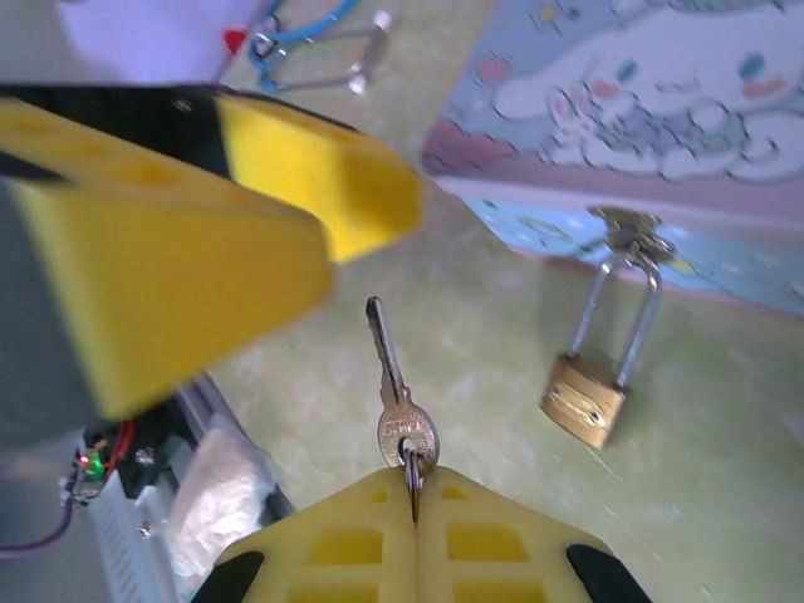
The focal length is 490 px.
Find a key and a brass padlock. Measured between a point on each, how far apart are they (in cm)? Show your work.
Key: at (406, 427), depth ≈ 9.5 cm
Brass padlock: at (584, 395), depth ≈ 18.2 cm
Offset across the image ≈ 6.8 cm
Depth offset = 18.2 − 9.5 = 8.7 cm
Straight-line distance = √(offset across the image² + depth offset²) = √(6.8² + 8.7²) = 11.0 cm
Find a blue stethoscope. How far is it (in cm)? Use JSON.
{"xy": [269, 47], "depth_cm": 52.4}
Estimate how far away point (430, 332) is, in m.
0.261
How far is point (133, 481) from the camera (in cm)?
36.1
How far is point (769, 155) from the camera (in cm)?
12.2
